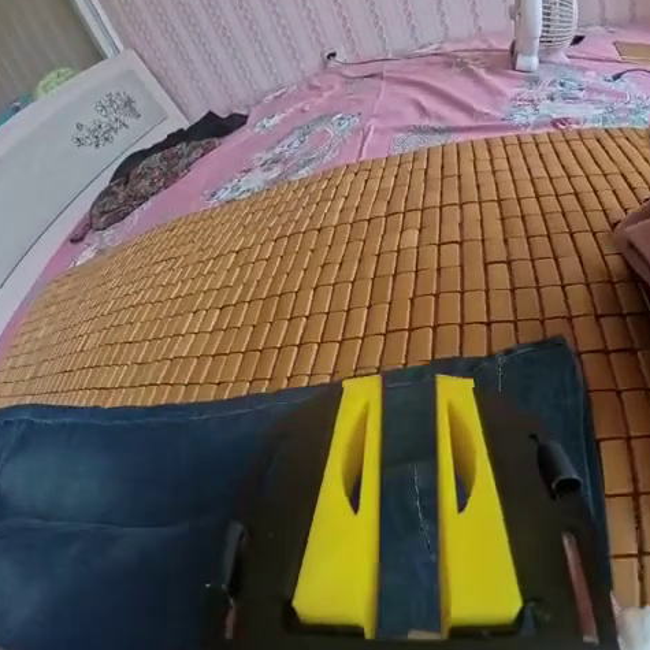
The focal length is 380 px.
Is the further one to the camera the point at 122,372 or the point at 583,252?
the point at 122,372

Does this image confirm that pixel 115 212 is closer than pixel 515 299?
No

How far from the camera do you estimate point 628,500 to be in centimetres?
15.1

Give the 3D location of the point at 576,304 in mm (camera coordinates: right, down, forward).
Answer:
(191, -21, 253)

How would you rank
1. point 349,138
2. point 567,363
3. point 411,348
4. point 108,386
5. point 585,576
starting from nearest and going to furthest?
point 585,576
point 567,363
point 411,348
point 108,386
point 349,138

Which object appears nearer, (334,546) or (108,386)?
(334,546)

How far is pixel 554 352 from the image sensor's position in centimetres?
22.9

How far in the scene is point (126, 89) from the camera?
136.8cm

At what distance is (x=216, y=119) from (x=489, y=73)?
889 millimetres

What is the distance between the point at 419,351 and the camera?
0.287 meters

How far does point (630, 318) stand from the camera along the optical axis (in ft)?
0.734

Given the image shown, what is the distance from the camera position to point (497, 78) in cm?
65.8

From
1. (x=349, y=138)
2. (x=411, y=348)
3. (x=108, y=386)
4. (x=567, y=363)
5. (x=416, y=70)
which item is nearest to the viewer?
(x=567, y=363)

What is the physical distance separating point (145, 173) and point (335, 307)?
949 mm

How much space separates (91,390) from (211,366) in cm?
22.5

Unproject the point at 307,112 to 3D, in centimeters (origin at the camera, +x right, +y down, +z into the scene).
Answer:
(-6.6, -54.8, 93.6)

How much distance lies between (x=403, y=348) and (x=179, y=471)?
216 mm

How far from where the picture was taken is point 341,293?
376 mm

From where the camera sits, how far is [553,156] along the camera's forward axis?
1.309ft

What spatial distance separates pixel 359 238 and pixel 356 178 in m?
0.152

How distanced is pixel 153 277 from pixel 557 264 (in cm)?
57.5

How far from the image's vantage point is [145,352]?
47.2 cm

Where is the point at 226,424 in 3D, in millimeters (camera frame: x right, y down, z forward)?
(-87, 83, 321)
